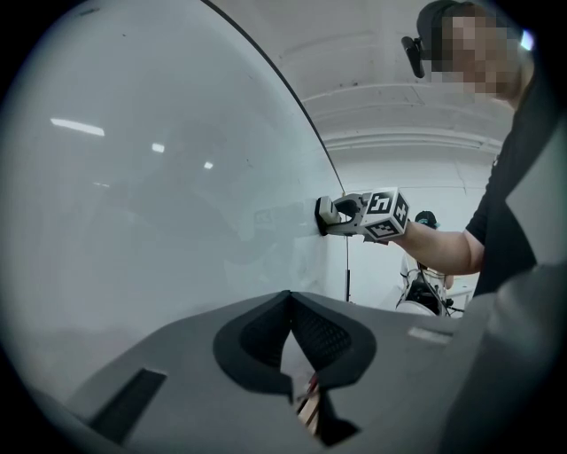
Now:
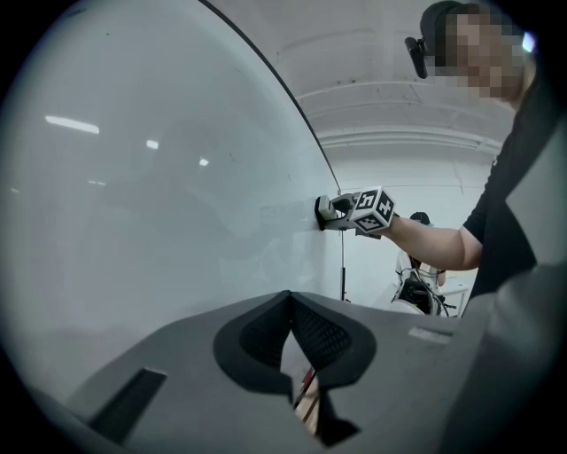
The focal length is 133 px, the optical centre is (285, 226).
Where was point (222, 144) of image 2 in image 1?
[228, 147]
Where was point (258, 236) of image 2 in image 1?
[262, 239]
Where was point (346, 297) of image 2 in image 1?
[351, 299]
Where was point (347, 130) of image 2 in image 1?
[352, 132]
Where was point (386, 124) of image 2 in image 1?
[391, 126]
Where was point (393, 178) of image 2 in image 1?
[397, 180]
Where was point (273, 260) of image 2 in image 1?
[277, 263]
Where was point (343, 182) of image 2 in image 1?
[348, 184]
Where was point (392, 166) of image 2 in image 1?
[396, 168]
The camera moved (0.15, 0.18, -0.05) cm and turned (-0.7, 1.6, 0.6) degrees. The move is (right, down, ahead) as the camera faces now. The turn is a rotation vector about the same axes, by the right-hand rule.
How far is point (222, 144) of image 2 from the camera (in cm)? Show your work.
Match in image 1: (228, 147)
Lens distortion: too large to triangulate
Estimated depth ≈ 11.6 cm
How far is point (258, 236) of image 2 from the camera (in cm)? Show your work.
Match in image 1: (262, 239)
Lens distortion: small
With the camera's turn undone = (262, 239) rotated by (0.7, -1.6, -0.6) degrees = (258, 238)
Parallax in y = 238 - 236 = 2 px, too small to triangulate
Estimated depth ≈ 15.8 cm
